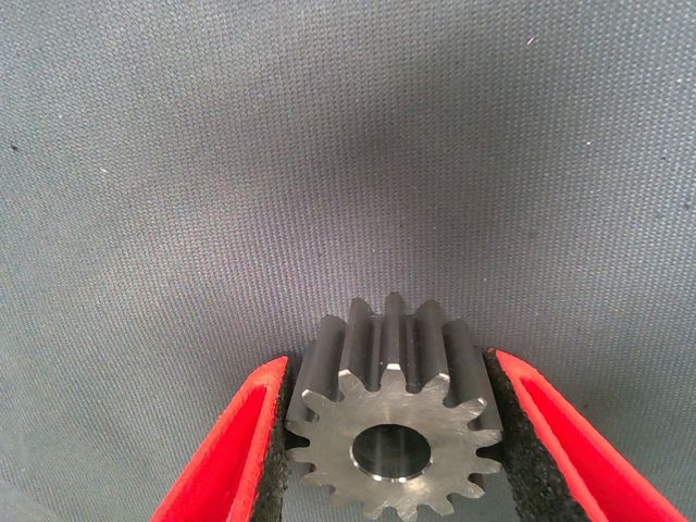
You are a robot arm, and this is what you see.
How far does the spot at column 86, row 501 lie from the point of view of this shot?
14 cm
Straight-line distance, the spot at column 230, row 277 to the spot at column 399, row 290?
4 cm
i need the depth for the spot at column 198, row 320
10 cm
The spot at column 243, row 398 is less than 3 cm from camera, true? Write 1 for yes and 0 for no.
0
